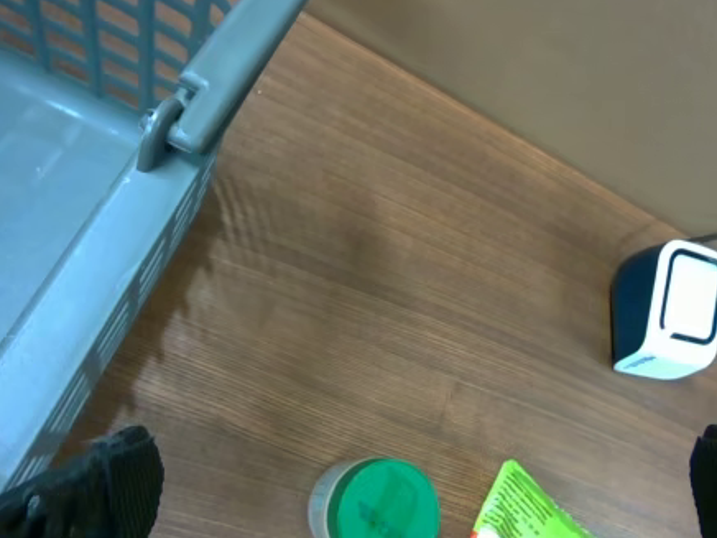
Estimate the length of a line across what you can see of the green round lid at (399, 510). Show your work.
Physical size ≈ 6.9 cm
Edge pixels: (328, 510), (439, 510)
Apparent size = 439 − 328 = 111 px
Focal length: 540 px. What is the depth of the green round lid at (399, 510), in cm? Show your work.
Depth = focal length × physical size ÷ apparent size = 540 × 6.9 ÷ 111 = 33.6 cm
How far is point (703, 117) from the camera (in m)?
0.489
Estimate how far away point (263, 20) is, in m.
0.162
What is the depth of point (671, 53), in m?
0.444
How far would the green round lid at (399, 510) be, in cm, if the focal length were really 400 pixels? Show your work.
Depth = focal length × physical size ÷ apparent size = 400 × 6.9 ÷ 111 = 24.9 cm
